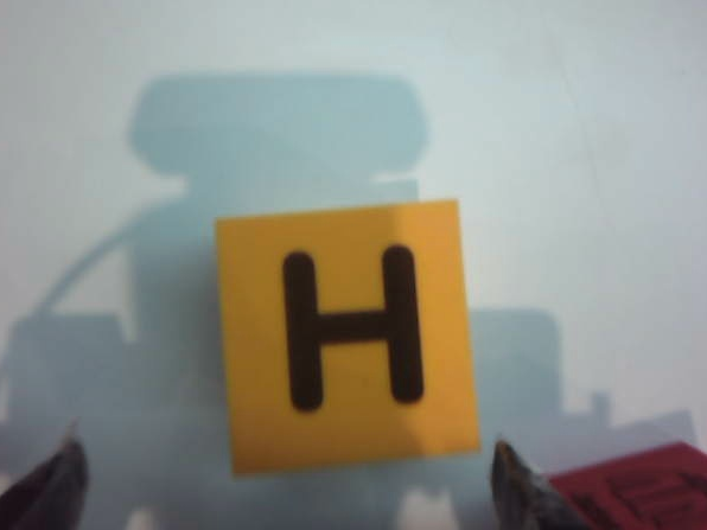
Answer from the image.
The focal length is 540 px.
Question: Along the approach direction, how far is the yellow block at (319, 398) past the fingertips (centimeters)?
Answer: approximately 1.2 centimeters

